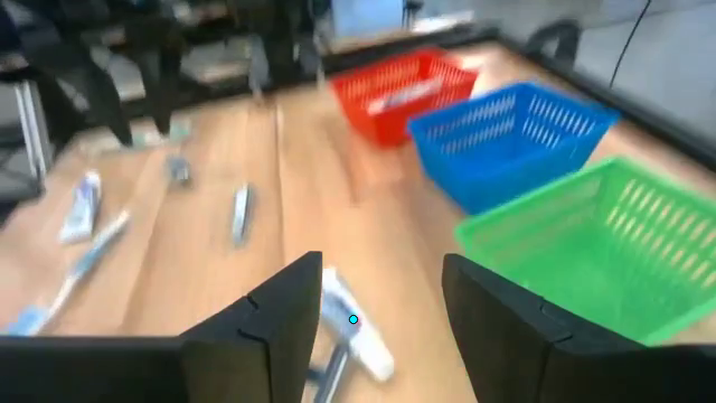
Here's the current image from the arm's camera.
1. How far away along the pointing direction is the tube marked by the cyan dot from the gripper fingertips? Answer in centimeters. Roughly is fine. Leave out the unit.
11
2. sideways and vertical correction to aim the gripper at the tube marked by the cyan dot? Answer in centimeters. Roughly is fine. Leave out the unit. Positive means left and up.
(+1, -10)
